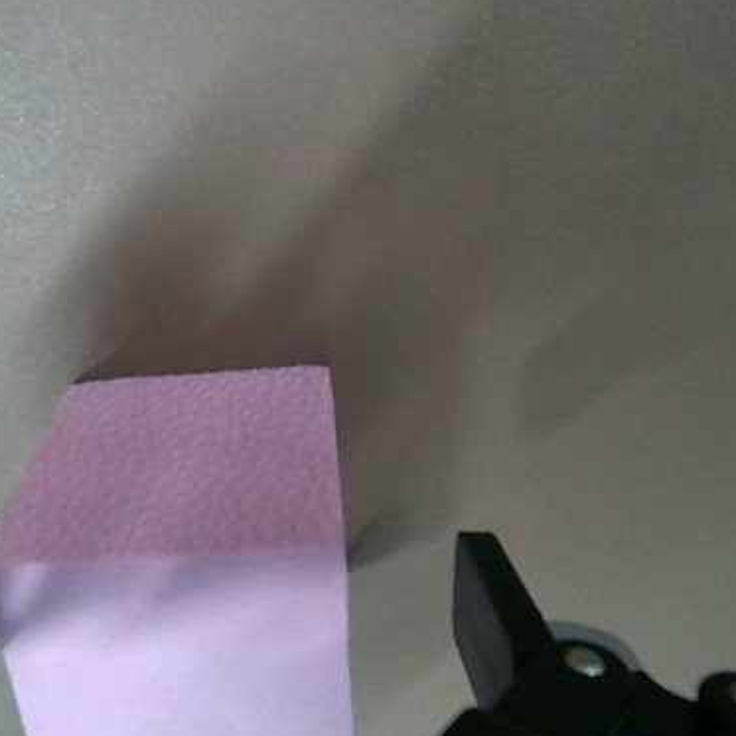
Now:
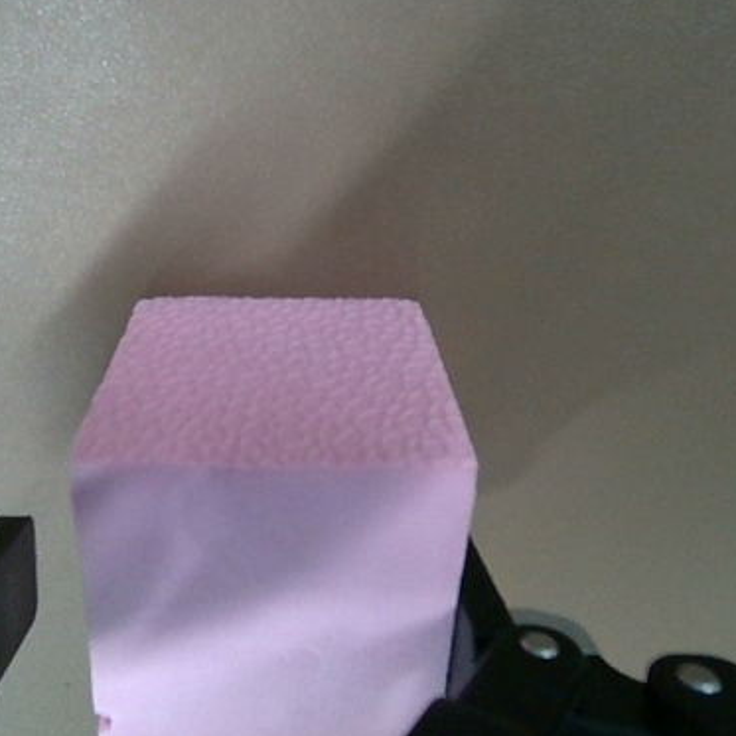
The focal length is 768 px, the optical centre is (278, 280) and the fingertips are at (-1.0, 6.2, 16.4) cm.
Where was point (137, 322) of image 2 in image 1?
[63, 412]
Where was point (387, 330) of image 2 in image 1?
[291, 402]
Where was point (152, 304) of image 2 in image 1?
[80, 390]
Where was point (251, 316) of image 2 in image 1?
[168, 396]
